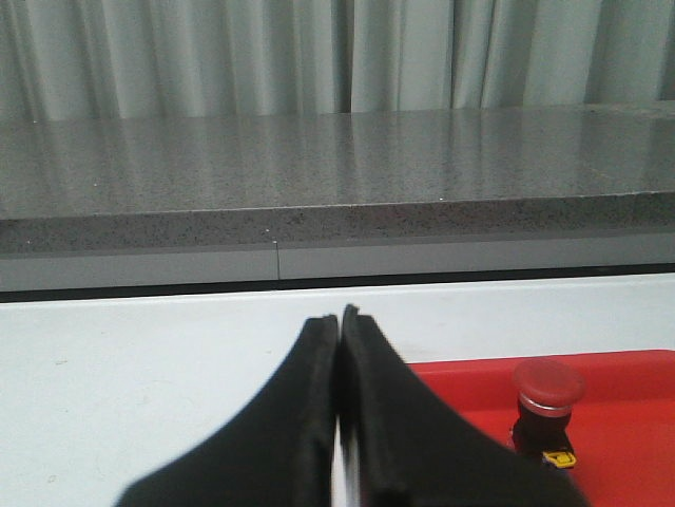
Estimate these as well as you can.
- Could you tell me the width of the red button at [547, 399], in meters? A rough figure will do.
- I'd put it at 0.04 m.
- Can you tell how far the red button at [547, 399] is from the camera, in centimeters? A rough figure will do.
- It's roughly 28 cm from the lens.
